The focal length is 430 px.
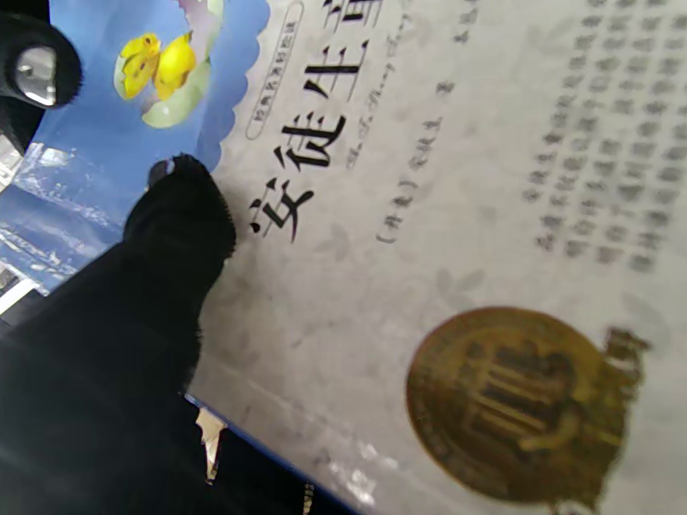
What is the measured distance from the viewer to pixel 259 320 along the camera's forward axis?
0.301 feet

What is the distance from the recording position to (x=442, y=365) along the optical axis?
0.245ft

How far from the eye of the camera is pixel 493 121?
0.080 m

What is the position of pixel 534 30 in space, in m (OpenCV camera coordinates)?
(0.033, -0.040, 0.082)

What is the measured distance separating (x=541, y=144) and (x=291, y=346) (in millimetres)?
58

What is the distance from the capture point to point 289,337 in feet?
0.288

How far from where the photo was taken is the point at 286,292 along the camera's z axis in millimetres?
91

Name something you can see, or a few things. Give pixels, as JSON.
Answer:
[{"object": "printed cover", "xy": [494, 169]}]

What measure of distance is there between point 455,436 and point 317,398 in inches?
1.00

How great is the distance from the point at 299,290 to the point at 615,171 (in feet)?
0.185

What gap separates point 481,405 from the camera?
7.1 cm

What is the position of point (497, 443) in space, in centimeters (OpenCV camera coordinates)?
(2.3, 2.8, 6.9)

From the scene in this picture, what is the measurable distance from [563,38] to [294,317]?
69mm

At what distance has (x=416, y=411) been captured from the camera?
0.243 ft

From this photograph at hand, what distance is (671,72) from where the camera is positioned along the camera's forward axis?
72 mm
